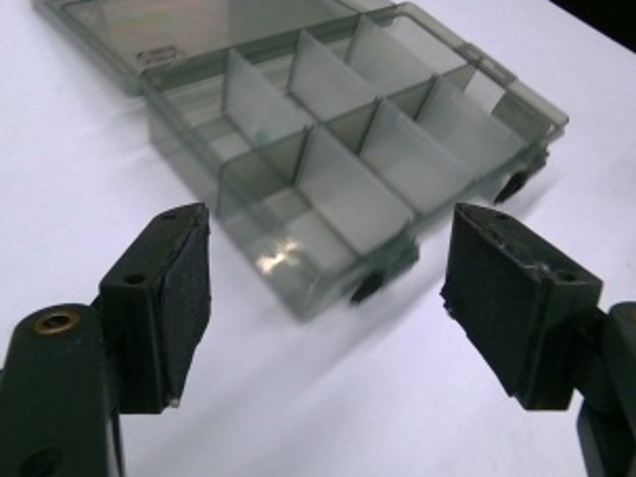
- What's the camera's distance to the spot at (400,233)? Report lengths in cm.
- about 17.8 cm
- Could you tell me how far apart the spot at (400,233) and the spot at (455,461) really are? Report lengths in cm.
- about 9.0 cm
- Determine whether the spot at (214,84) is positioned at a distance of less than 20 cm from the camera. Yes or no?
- no
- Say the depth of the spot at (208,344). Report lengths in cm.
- about 17.7 cm
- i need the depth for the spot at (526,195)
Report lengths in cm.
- about 28.0 cm
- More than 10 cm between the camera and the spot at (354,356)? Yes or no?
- yes
